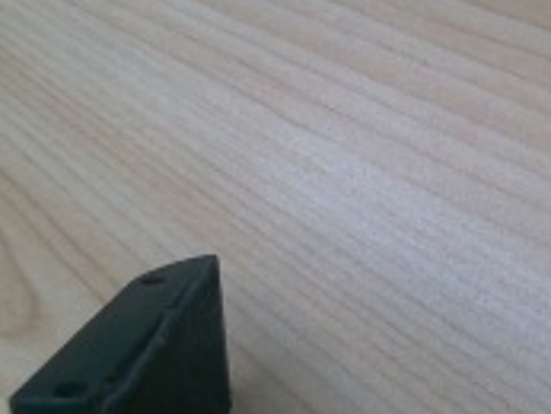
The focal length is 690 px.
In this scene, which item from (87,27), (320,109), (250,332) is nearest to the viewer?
(250,332)

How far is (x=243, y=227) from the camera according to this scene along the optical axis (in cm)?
12.4

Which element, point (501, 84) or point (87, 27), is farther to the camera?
point (87, 27)

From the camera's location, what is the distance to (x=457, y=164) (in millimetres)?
124

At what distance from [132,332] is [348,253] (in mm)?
52

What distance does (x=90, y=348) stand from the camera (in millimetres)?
71

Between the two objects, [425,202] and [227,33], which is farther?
[227,33]

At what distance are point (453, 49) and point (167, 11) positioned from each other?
6.2 centimetres

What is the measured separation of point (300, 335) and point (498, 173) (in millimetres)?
46

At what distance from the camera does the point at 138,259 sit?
0.124 m

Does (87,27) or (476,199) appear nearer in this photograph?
(476,199)

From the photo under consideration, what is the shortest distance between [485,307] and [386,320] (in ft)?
0.053

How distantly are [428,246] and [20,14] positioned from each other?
103 mm

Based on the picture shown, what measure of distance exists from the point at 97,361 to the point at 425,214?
6.8cm

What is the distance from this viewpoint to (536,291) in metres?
0.108

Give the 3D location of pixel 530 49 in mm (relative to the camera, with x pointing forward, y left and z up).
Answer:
(136, -52, 32)

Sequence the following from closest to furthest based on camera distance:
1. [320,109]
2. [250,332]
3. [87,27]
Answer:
[250,332]
[320,109]
[87,27]

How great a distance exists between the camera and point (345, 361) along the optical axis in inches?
4.23

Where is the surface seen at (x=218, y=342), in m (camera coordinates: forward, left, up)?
(0.088, 0.007, -0.017)

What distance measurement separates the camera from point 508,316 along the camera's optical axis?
107 mm

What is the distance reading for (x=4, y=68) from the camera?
0.154m

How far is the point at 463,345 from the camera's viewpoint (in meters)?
0.105

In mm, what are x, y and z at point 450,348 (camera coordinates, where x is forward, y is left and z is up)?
(106, -28, -22)
